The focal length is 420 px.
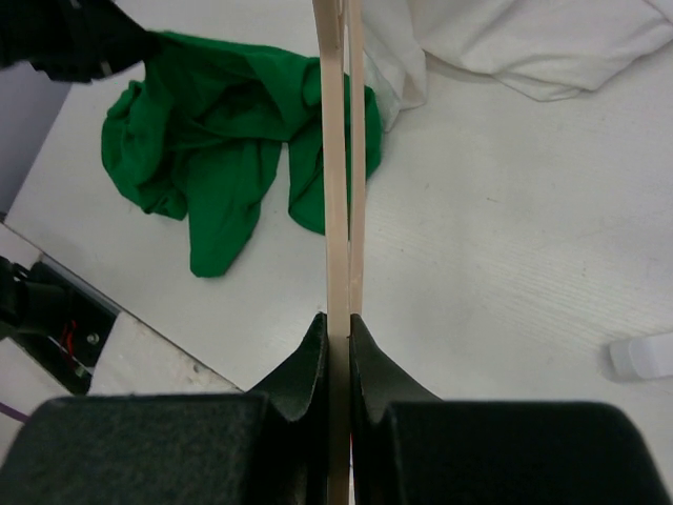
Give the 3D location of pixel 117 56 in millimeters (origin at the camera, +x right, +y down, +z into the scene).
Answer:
(-186, -166, 334)

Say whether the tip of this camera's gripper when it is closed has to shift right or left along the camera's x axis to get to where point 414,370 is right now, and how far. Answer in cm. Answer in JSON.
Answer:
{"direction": "right", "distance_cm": 6.5}

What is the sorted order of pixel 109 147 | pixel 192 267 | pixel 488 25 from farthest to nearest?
pixel 109 147, pixel 192 267, pixel 488 25

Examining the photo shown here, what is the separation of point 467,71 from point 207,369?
416mm

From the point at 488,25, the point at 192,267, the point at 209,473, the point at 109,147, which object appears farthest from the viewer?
the point at 109,147

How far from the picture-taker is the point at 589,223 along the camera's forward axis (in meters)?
0.34

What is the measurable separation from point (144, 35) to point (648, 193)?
1.457ft

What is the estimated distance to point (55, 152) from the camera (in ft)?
2.14

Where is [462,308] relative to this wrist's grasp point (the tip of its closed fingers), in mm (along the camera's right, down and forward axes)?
(106, 26, 220)

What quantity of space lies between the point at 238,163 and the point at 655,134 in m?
0.40

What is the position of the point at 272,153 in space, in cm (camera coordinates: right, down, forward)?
(-8.3, -12.3, 47.9)

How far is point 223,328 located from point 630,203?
40.9cm

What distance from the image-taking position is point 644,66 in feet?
1.16

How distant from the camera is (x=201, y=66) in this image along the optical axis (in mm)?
400

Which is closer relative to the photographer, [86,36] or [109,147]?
[86,36]

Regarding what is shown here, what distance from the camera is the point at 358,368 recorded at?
9.3cm

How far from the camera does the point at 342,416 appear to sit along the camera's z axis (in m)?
0.11

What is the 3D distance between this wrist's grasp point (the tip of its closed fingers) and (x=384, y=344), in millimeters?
250

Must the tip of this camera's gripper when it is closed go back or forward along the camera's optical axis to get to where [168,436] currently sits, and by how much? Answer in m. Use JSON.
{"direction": "back", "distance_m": 0.117}

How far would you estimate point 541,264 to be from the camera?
352 millimetres

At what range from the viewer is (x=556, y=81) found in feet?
1.19

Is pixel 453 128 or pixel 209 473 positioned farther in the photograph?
pixel 453 128

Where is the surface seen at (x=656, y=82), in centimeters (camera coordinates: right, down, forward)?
(26.5, -15.0, 34.7)

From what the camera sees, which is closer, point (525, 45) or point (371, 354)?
point (371, 354)

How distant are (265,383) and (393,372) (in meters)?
0.03

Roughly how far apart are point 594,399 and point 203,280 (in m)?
0.41

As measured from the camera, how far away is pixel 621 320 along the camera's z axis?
1.055ft
